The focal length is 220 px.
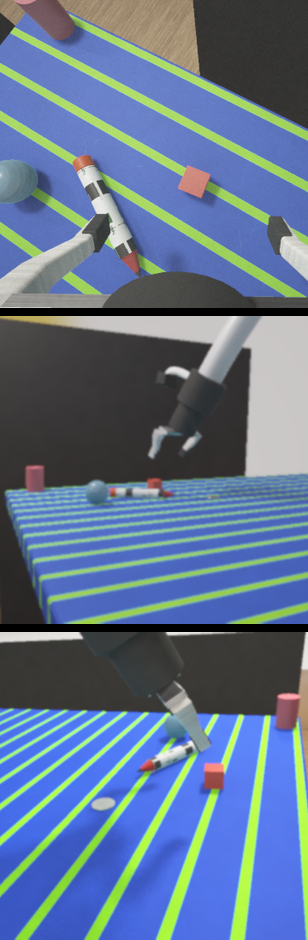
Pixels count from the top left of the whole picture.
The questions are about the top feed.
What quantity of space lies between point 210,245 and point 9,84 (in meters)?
0.277

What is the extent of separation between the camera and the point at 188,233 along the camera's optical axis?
198mm

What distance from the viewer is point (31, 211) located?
24.2 cm

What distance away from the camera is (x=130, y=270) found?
0.674ft

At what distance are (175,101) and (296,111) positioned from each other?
2.455 feet

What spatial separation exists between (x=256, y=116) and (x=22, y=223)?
0.252 metres

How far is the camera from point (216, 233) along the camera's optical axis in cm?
19.1

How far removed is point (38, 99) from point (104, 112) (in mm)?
77

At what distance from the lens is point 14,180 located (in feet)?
0.705

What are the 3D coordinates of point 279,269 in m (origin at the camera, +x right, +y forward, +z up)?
(0.110, 0.170, -0.102)

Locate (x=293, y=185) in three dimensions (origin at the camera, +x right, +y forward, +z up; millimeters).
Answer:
(130, 180, -29)

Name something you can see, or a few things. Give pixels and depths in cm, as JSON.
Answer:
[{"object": "cube", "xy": [194, 181], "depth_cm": 18.4}, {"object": "ball", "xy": [8, 181], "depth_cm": 21.3}, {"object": "marker", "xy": [108, 206], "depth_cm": 20.7}, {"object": "cylinder", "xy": [49, 17], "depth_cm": 24.8}]

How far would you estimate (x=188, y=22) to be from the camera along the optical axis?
1313 mm

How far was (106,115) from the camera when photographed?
0.797ft

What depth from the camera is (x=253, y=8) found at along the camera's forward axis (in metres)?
0.493
